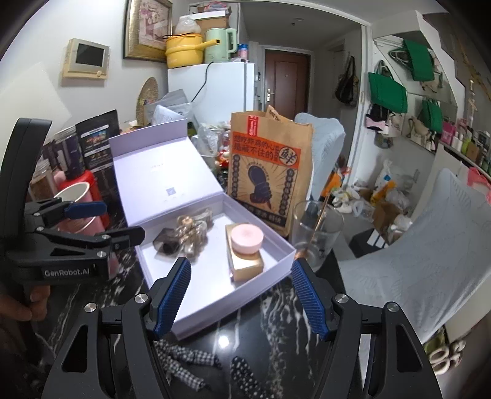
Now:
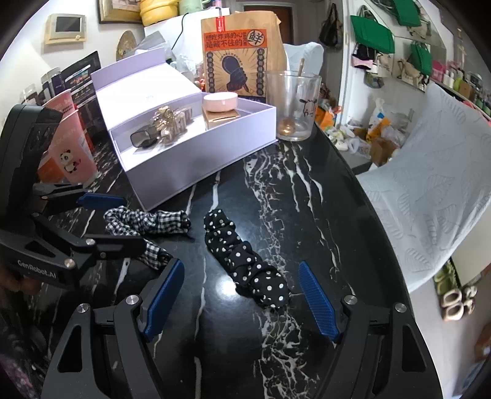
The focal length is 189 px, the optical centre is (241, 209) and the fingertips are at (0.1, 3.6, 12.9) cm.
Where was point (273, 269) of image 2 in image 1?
[275, 393]
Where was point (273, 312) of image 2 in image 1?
out of view
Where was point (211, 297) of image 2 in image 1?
out of view
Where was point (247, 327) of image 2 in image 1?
out of view
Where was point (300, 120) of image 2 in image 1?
[315, 251]
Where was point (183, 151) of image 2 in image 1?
[214, 307]
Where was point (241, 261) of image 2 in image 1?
[256, 397]
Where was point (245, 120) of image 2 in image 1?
[268, 272]
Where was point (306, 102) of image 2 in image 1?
[325, 250]
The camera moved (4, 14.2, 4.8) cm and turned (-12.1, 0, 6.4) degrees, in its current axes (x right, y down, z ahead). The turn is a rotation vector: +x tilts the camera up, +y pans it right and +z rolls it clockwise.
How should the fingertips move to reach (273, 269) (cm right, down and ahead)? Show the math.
Same point in image 1: (275, 393)
Lens distortion: too large to triangulate
Depth ≈ 13.0 cm
Right of the camera ≈ 2.3 cm
Down from the camera ≈ 4.3 cm
From the fingertips = (right, down, depth) − fingertips = (2.3, 4.3, 13.0) − (0.1, 3.6, 12.9) = (2.2, 0.7, 0.1) cm
Would the fingertips close on that exact spot? maybe
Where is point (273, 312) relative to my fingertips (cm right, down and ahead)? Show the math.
Same point in image 1: out of view, so can't triangulate
Depth ≈ 12.2 cm
Right of the camera ≈ 2.3 cm
Down from the camera ≈ 7.5 cm
From the fingertips = (right, down, depth) − fingertips = (2.3, 7.5, 12.2) − (0.1, 3.6, 12.9) = (2.2, 3.9, -0.7) cm
Would the fingertips close on that exact spot? no
